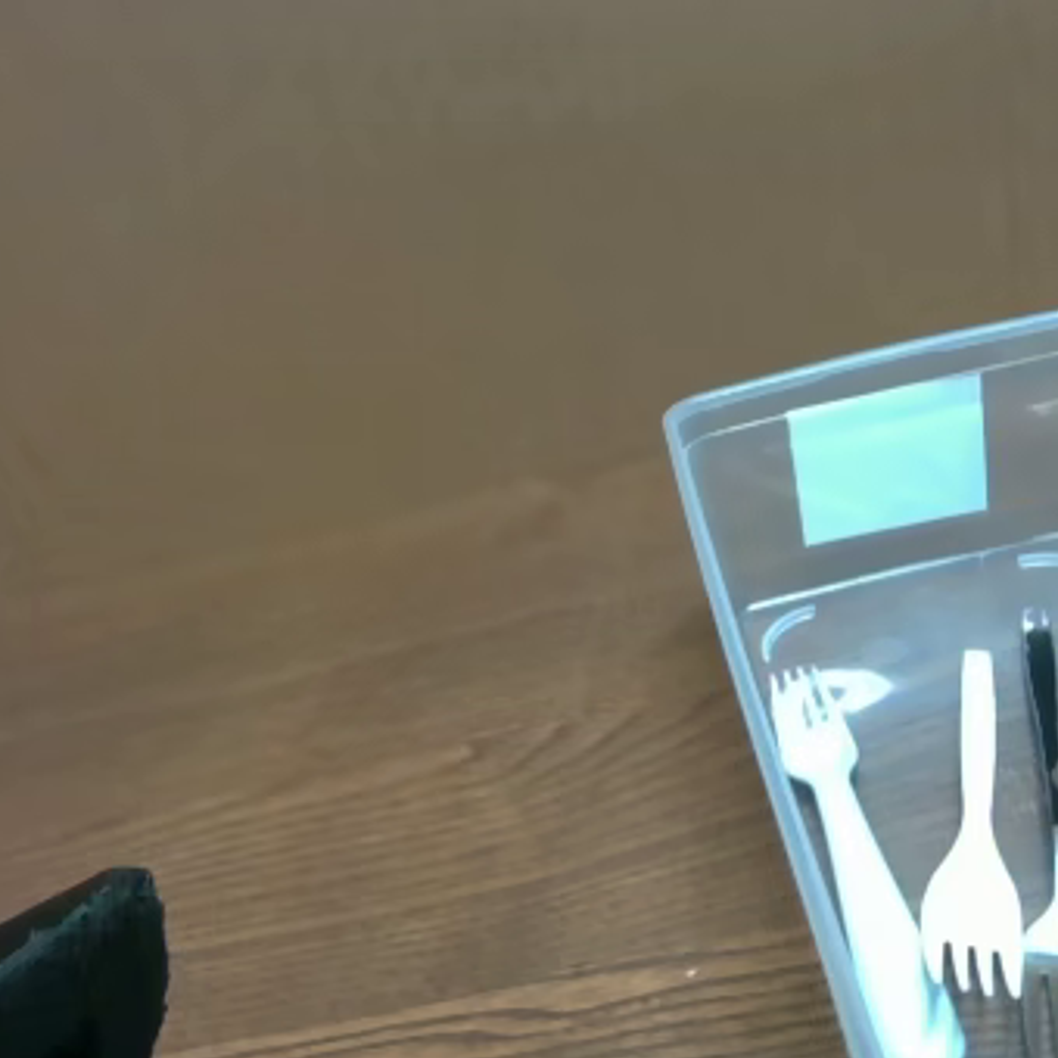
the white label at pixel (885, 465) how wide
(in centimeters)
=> 8.1 cm
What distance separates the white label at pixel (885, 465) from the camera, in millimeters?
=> 420 mm
